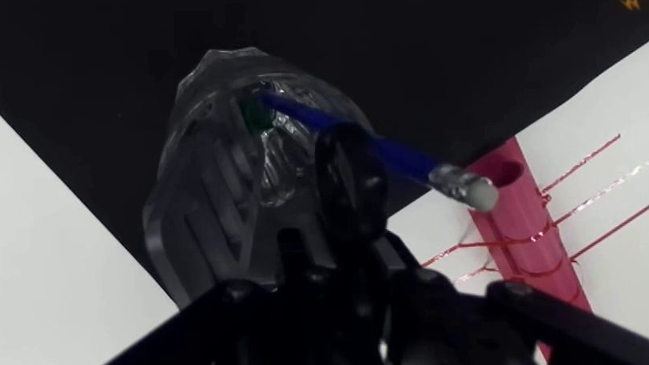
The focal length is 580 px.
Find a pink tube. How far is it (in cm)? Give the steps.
Pixel: (516, 226)
Opposite edges: (490, 252), (552, 223)
Size in pixels = sqrt((552 - 490)^2 + (252 - 223)^2) = 68 px
Real size ≈ 4.1 cm
Depth = focal length * real size / size in pixels = 580 * 4.1 / 68 = 35.0 cm
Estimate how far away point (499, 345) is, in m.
0.10
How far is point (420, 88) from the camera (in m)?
0.34
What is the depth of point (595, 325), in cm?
11.4
